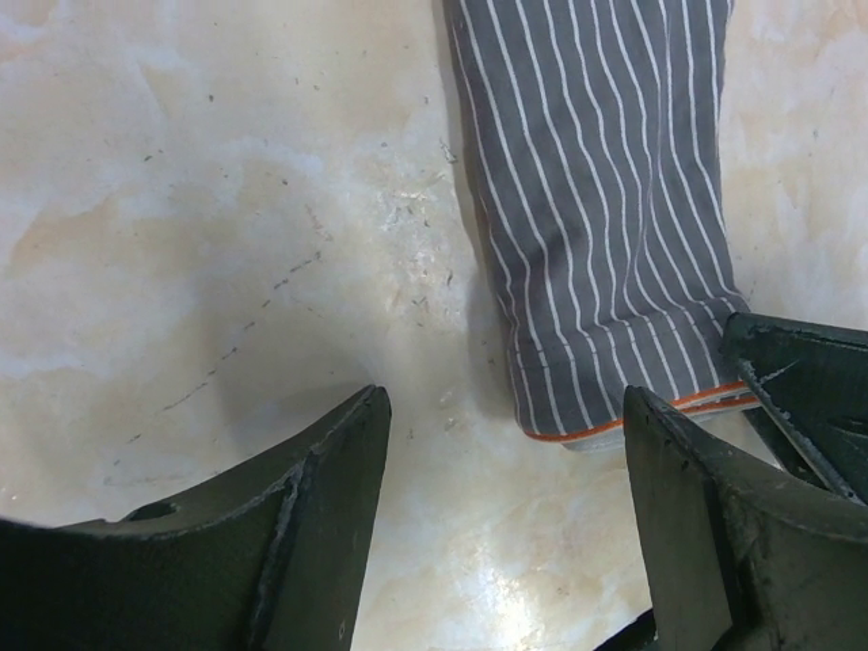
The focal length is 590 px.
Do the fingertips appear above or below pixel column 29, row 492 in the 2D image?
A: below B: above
B

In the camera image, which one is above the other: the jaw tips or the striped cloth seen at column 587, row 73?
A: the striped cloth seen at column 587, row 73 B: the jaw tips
A

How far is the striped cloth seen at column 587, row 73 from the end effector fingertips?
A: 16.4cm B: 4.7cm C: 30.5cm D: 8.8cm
D

